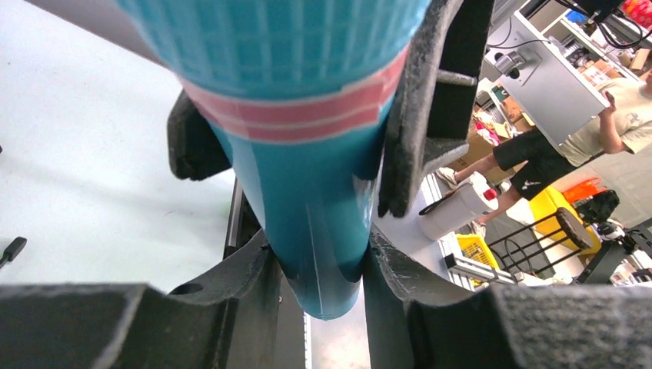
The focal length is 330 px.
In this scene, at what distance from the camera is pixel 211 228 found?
455 millimetres

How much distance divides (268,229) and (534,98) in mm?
947

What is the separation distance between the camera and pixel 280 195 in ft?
0.228

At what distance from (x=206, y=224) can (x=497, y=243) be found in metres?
2.579

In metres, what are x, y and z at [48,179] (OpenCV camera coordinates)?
(-0.314, -0.006, 0.367)

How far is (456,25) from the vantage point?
107 mm

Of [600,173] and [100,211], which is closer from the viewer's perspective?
[100,211]

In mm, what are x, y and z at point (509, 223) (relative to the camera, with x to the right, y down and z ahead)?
(1638, 347, 2976)

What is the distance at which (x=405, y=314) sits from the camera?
2.73 inches

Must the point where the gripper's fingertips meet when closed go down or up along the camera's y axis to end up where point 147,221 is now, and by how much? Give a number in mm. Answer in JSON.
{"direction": "down", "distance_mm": 26}

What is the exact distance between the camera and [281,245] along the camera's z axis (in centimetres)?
9.2

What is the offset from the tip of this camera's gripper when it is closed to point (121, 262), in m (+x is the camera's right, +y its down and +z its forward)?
(-0.227, 0.067, 0.215)

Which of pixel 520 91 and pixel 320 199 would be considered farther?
pixel 520 91

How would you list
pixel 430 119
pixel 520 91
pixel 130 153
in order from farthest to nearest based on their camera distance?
pixel 520 91, pixel 130 153, pixel 430 119

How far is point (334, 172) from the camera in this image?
2.55 inches

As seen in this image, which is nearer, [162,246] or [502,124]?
[162,246]

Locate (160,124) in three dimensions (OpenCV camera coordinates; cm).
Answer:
(-25.6, -9.1, 50.1)

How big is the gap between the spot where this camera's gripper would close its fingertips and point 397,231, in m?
0.582

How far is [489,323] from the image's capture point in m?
0.042

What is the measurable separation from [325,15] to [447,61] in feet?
0.280

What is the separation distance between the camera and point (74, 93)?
446 mm

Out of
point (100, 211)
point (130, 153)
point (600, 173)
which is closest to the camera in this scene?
point (100, 211)

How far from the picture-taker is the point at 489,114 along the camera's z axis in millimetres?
3969

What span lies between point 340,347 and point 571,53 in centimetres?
459.9

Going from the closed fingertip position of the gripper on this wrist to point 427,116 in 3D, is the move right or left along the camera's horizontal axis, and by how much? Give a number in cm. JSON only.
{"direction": "right", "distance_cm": 1.9}

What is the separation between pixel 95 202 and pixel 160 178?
85mm
